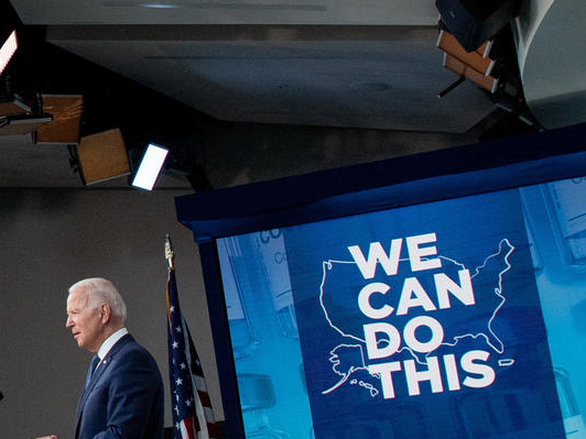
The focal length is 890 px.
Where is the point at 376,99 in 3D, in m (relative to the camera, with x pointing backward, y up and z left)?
(-6.70, 0.90, -0.62)

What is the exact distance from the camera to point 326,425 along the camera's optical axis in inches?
85.1

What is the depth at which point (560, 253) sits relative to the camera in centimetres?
213

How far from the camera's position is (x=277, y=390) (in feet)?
7.26

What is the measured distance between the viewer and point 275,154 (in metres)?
7.86

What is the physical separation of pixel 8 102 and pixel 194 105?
96.2 inches

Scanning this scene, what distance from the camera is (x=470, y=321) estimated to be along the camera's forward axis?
2.14 m

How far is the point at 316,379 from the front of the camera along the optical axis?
219 centimetres

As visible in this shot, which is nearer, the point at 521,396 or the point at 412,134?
the point at 521,396

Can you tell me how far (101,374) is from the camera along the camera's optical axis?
3049 millimetres

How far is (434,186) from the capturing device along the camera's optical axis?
2.19m

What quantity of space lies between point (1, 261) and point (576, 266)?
6868 mm

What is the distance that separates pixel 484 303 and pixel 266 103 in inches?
206

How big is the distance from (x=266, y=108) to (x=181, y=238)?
5.13 feet

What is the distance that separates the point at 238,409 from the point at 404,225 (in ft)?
2.03

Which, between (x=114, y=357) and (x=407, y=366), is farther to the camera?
(x=114, y=357)

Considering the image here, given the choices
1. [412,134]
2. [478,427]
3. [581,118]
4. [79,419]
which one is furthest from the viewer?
[412,134]

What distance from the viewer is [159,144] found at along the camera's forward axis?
6.84m

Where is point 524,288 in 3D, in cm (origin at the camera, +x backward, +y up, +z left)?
(-214, -17, -55)

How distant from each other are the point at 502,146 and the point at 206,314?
239 inches

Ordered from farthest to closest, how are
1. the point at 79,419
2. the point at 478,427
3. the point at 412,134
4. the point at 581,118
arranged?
1. the point at 412,134
2. the point at 581,118
3. the point at 79,419
4. the point at 478,427

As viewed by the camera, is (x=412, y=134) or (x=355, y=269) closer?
(x=355, y=269)

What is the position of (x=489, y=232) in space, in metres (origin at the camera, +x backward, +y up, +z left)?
(-2.17, -0.03, -0.48)
